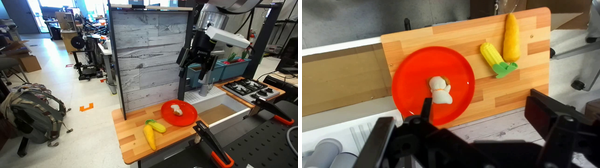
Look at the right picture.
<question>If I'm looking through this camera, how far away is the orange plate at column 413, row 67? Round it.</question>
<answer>The camera is 15 inches from the orange plate at column 413, row 67.</answer>
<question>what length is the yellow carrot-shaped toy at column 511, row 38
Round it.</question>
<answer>Estimated 4 inches.</answer>
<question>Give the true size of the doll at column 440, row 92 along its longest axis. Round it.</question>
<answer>I make the doll at column 440, row 92 about 2 inches.</answer>
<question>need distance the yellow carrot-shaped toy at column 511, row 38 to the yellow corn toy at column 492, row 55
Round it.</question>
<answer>~2 inches</answer>
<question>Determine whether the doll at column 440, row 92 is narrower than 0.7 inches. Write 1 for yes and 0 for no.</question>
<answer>0</answer>
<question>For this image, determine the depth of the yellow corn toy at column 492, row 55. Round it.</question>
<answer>15 inches.</answer>
